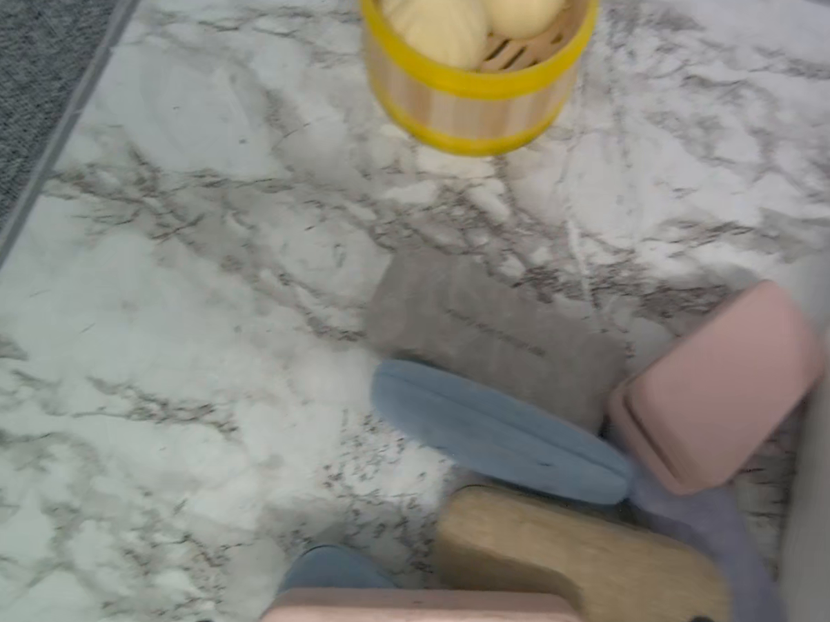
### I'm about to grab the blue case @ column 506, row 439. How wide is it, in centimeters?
4.8 centimeters

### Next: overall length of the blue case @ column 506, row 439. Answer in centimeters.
15.1 centimeters

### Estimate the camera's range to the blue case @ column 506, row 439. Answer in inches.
9.8 inches

